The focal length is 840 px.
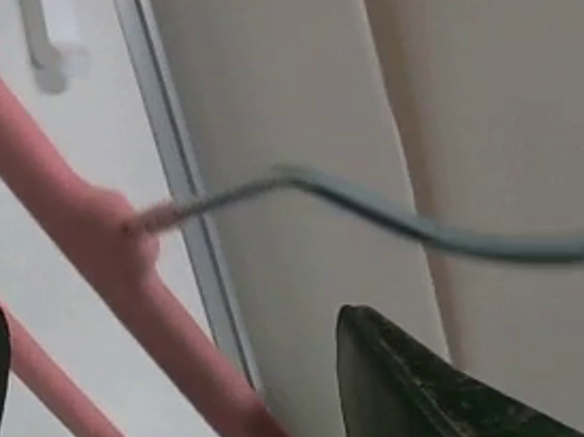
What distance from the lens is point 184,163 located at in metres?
0.67

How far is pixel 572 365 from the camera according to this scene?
661mm

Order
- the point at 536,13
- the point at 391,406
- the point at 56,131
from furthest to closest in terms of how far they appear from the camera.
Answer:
the point at 536,13, the point at 56,131, the point at 391,406

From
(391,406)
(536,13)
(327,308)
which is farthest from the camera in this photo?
(327,308)

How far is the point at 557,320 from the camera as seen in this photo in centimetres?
65.8

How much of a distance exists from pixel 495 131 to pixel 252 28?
20.2 cm

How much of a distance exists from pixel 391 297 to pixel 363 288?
0.02 meters

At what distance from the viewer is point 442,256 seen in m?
0.68

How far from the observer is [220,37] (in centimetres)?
67.3

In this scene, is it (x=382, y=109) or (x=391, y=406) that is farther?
(x=382, y=109)

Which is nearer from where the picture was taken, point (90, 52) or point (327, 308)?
point (90, 52)

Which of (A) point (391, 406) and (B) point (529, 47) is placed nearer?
(A) point (391, 406)

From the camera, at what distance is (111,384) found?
55.5 centimetres

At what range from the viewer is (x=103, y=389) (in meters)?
0.55

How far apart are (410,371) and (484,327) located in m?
0.60

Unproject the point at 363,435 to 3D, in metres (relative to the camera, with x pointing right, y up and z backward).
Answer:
(0.011, -0.034, -0.130)

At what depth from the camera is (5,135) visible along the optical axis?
0.360ft

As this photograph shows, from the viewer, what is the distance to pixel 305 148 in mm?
672

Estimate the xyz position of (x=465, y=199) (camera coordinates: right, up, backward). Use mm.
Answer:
(134, 15, -668)

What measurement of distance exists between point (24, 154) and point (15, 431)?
0.41m

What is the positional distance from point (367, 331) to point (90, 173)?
467 millimetres

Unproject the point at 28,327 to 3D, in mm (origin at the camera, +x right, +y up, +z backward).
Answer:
(-164, -68, -504)

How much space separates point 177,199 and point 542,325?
0.30 metres
